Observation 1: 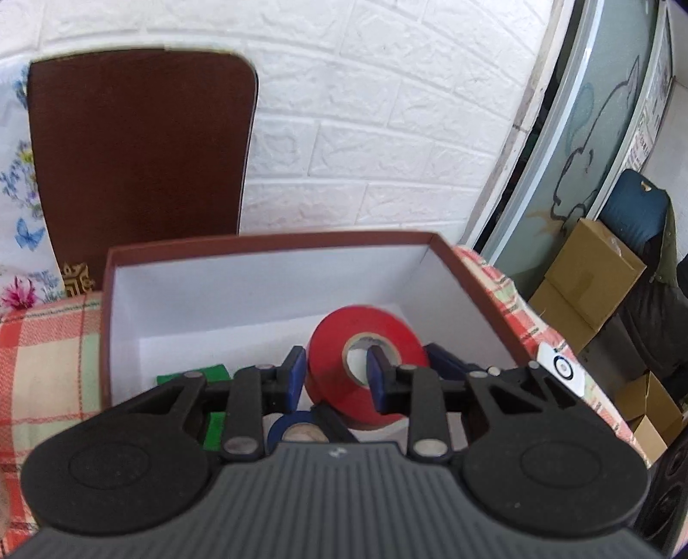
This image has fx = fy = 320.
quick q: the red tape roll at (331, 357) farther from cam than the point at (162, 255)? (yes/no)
No
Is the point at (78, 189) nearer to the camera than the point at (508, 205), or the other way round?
The point at (78, 189)
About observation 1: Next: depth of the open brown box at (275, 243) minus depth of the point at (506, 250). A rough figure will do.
Roughly -21in
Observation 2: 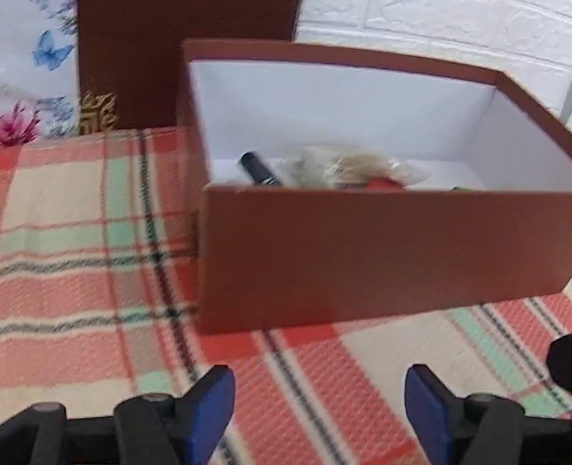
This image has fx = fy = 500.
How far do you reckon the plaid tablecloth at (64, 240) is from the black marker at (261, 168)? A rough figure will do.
Roughly 6in
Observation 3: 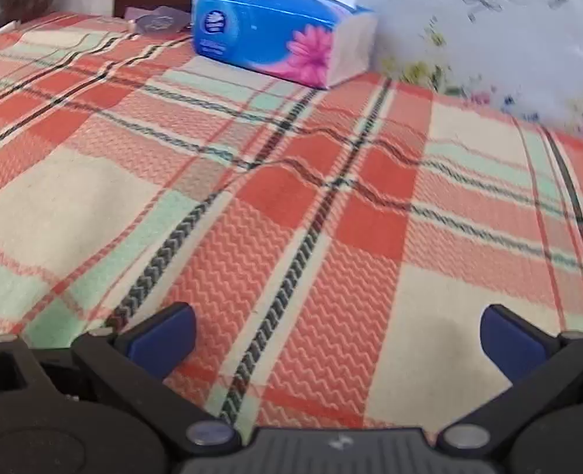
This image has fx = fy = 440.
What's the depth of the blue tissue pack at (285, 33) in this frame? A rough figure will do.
Roughly 12in
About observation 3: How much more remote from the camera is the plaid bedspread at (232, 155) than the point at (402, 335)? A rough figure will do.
Roughly 3in
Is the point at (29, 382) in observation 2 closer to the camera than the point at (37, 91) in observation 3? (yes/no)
Yes
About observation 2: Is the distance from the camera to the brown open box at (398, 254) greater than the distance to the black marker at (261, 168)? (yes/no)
No
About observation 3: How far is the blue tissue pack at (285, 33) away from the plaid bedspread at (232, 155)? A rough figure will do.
Roughly 5in
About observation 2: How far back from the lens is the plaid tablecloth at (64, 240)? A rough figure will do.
Roughly 13in
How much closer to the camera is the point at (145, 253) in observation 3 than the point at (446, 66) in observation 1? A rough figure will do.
7in
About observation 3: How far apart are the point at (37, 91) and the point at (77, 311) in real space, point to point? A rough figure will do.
Roughly 8in
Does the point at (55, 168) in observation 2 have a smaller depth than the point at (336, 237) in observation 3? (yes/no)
No
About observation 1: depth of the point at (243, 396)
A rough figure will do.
Roughly 3in
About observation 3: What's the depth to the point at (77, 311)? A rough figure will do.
Roughly 6in
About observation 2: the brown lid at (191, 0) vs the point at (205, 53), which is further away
The brown lid at (191, 0)
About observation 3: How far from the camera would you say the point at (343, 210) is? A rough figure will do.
Roughly 8in
